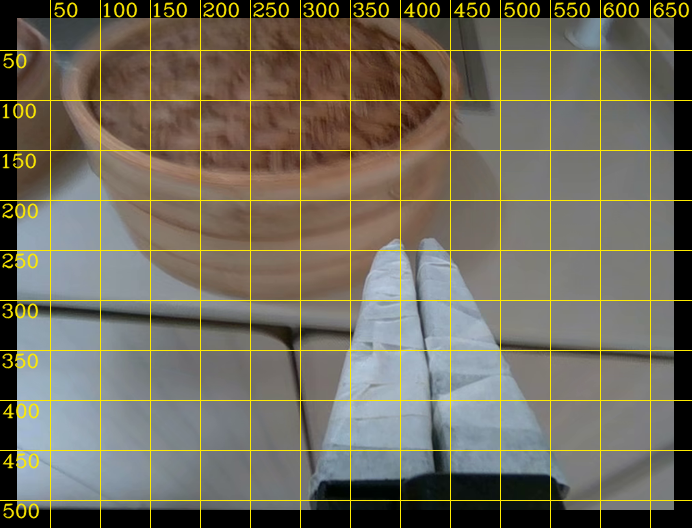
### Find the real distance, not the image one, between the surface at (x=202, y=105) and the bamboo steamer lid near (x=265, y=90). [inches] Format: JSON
{"answer_in": 2.1}

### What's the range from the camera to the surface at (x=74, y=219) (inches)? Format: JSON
{"answer_in": 15.4}

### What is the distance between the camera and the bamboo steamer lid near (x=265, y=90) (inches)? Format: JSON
{"answer_in": 14.8}

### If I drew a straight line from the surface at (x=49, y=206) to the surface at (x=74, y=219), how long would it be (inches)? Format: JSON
{"answer_in": 1.3}

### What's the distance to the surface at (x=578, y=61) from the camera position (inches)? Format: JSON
{"answer_in": 22.4}

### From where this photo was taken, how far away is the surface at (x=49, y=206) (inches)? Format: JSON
{"answer_in": 15.9}

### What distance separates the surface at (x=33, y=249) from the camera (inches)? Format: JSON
{"answer_in": 14.8}

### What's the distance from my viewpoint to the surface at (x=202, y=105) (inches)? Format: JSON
{"answer_in": 14.4}

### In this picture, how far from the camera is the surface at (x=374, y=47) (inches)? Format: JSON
{"answer_in": 15.1}

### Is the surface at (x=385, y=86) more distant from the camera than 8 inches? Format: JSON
{"answer": true}

